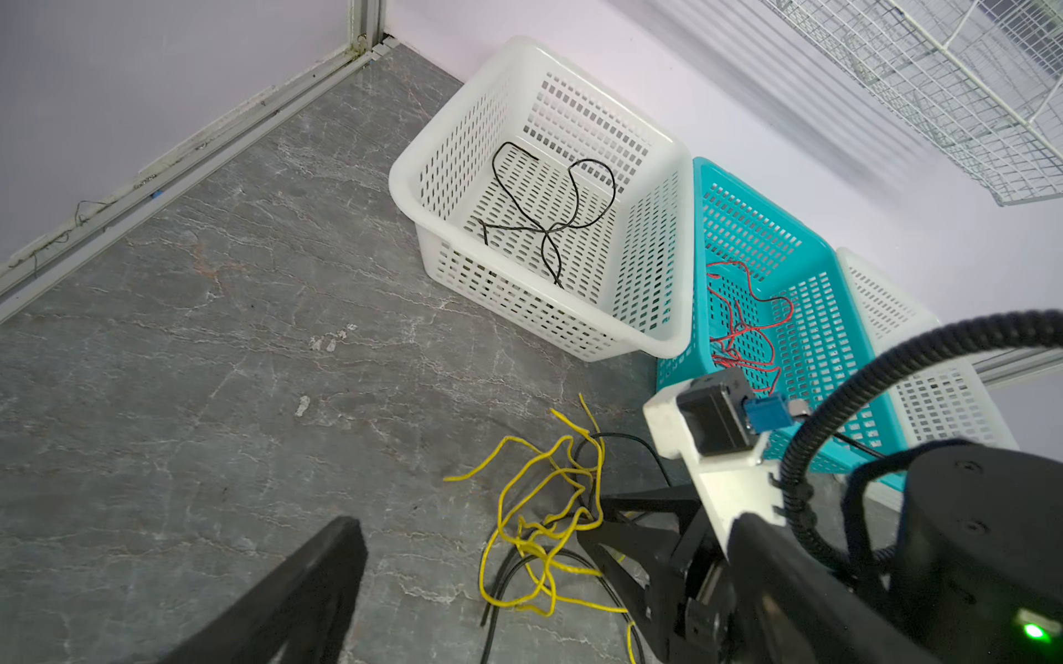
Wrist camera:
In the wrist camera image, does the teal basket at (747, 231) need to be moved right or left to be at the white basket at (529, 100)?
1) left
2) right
1

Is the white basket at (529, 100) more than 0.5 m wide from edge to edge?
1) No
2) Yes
1

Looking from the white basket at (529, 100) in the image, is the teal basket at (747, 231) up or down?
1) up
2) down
2

